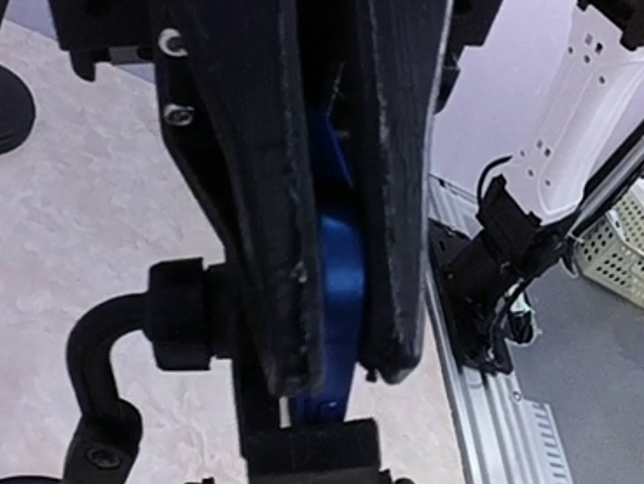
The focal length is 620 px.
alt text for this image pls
Black robot gripper closed around a blue object above a pale mottled surface.
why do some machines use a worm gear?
It gives a big speed reduction and high torque in a compact space.
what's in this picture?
A wrist camera view of black gripper fingers around a shiny blue object, over a pale mottled surface, with a metal rail, black and white equipment and a perforated basket off to the right.
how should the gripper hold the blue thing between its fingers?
Keep a steady, moderate grip so it doesn't slip or get crushed.
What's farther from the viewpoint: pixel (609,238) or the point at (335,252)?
Pixel (609,238).
